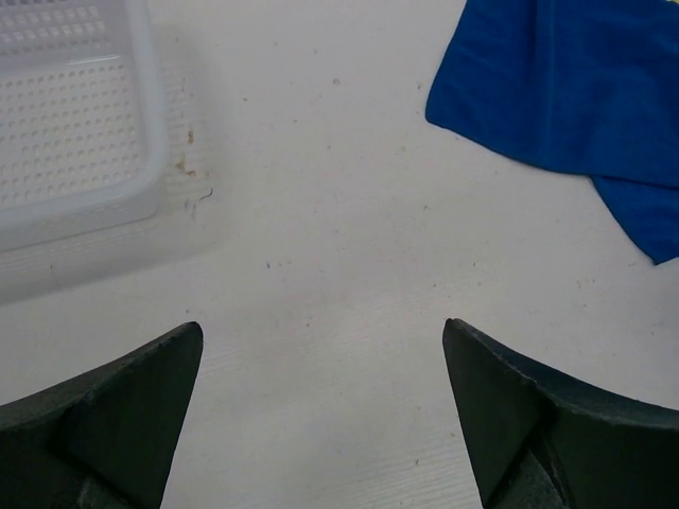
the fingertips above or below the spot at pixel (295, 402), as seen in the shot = above
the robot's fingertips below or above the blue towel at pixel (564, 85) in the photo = below
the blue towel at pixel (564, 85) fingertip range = 44.0cm
